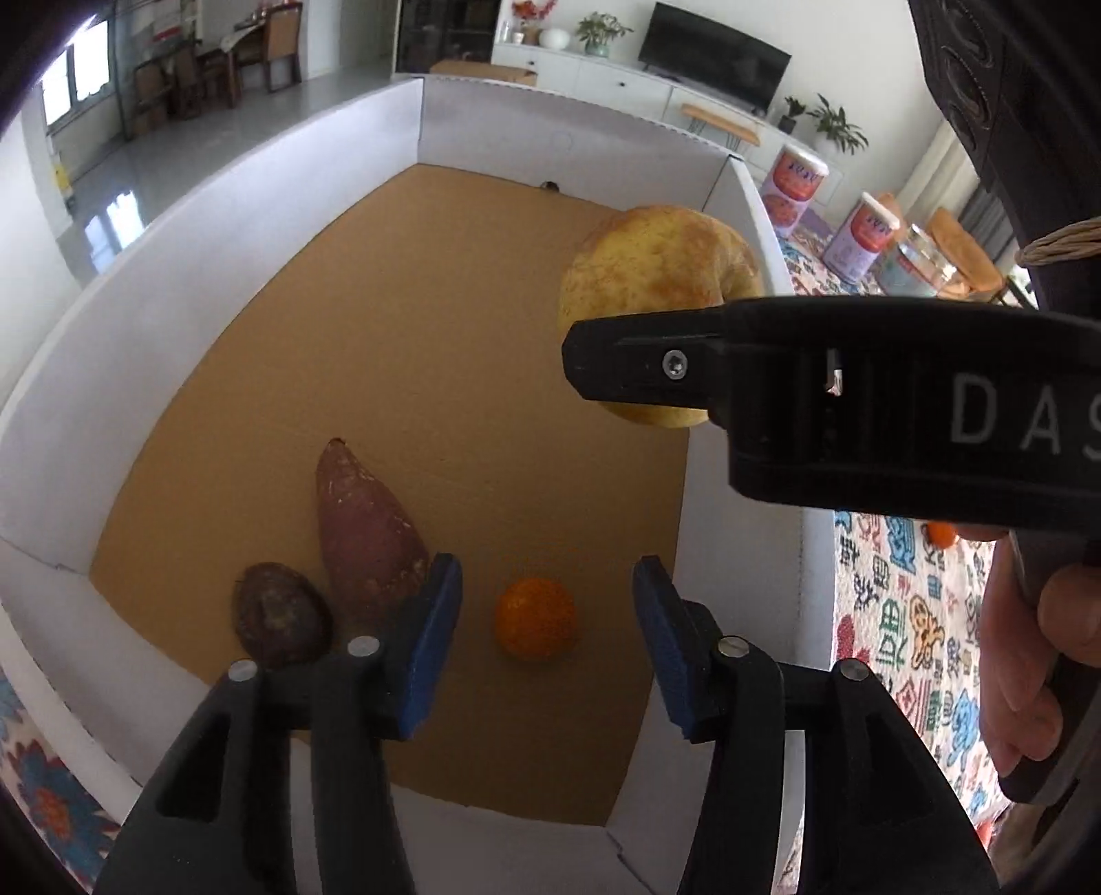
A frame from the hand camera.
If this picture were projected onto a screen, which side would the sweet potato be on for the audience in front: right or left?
left
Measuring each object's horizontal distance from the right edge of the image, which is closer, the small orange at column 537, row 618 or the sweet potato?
the small orange
